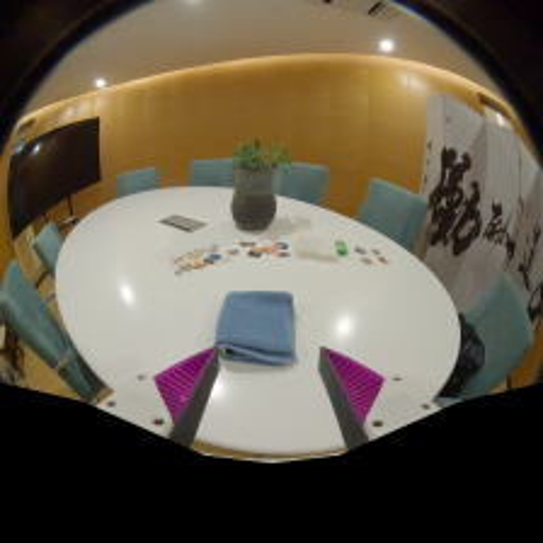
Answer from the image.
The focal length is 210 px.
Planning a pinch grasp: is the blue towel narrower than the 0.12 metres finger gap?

no

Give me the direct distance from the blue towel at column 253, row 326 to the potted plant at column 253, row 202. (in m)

As the crow flies, the blue towel at column 253, row 326 to the potted plant at column 253, row 202 is 0.556 metres.

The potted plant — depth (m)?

The potted plant has a depth from the camera of 0.837 metres.

